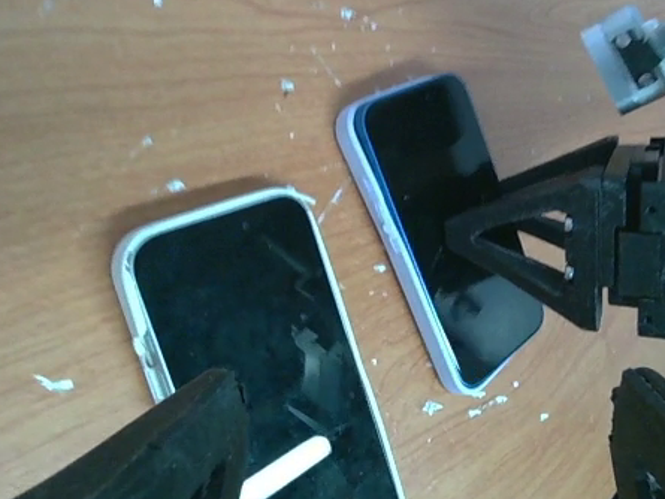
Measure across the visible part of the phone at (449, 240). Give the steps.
Real size ~ 15.0 cm
Edges: (393, 90), (498, 371)
Size in the image = sqrt((498 - 393)**2 + (371 - 90)**2) = 300 px
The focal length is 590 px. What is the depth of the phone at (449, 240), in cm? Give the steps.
Depth = focal length * real size / size in the image = 590 * 15.0 / 300 = 29.5 cm
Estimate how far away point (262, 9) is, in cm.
25.0
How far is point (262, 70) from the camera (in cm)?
24.5
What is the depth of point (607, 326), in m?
0.40
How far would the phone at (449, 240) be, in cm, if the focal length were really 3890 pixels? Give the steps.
Depth = focal length * real size / size in the image = 3890 * 15.0 / 300 = 194.5 cm
